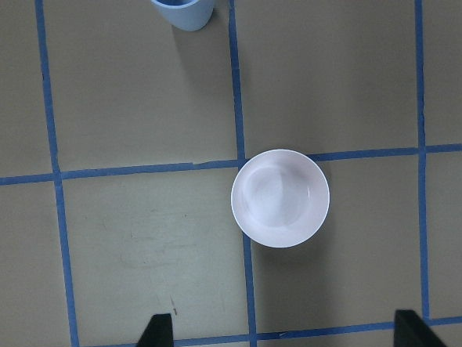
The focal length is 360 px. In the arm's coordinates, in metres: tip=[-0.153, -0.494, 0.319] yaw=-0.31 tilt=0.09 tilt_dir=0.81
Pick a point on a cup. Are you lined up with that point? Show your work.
Cup: at (189, 15)
Where the gripper would land: (255, 225)
Offset right in the image ≈ -0.069 m
Offset up in the image ≈ 0.238 m
Image right, in the arm's axes = (cos(yaw), sin(yaw)) = (cos(-0.31), sin(-0.31)) = (0.952, -0.305)
Image up, in the arm's axes = (-sin(yaw), cos(yaw)) = (0.305, 0.952)
Move = offset right · image right + offset up · image up = -0.069 · (0.952, -0.305) + 0.238 · (0.305, 0.952) = (0.007, 0.248) m
New position = tip + move = (-0.153, -0.494) + (0.007, 0.248) = (-0.146, -0.246) m
Length of the move = √(0.007² + 0.248²) = 0.248 m
Lined up (within 0.02 m)? 0.248 ≥ 0.02, so no
